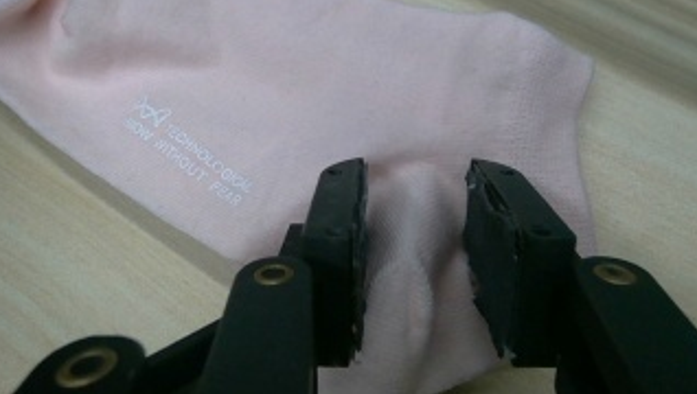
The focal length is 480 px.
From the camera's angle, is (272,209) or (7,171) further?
(7,171)

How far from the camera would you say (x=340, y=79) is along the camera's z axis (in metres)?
0.110

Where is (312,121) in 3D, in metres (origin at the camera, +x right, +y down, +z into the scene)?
(-0.008, -0.017, 0.109)

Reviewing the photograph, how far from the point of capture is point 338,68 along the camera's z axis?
4.38 inches

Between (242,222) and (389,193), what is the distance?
3.2cm

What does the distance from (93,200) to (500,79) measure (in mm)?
111

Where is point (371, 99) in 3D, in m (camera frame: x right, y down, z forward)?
(0.005, -0.022, 0.106)

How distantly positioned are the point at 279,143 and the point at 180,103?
29 millimetres

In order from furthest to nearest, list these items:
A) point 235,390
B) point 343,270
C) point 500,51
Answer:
1. point 500,51
2. point 343,270
3. point 235,390

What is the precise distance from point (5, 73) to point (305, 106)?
0.093m

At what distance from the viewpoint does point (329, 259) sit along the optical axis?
0.239 feet

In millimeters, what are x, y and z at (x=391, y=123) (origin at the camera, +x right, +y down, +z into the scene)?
(9, -16, 103)

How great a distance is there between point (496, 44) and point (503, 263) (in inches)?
1.98

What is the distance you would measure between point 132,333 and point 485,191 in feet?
0.307

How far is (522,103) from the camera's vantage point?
97 mm

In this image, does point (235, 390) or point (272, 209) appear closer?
point (235, 390)

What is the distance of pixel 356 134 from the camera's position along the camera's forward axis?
0.343 feet

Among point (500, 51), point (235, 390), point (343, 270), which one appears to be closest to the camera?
point (235, 390)

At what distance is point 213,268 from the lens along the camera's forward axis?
122 millimetres

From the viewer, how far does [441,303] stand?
93 mm

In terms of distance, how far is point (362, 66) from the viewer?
110 mm

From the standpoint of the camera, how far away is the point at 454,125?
0.327 ft

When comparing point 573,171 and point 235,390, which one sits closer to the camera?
point 235,390
